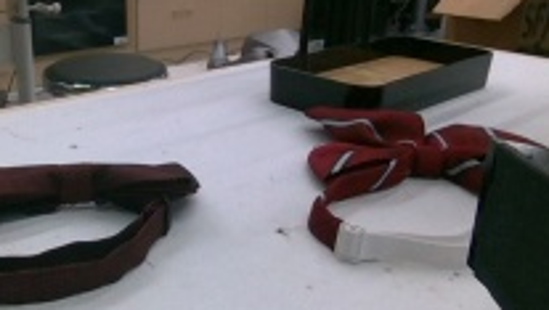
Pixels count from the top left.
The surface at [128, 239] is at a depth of 9.0 inches.
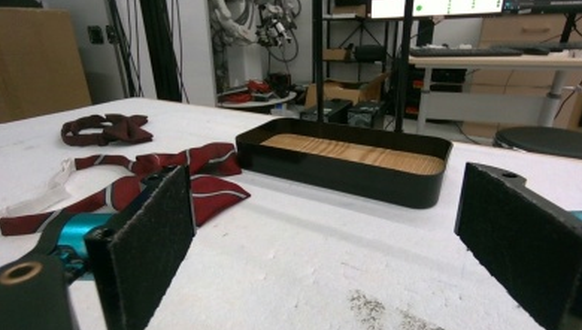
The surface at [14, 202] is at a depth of 11.0 inches.
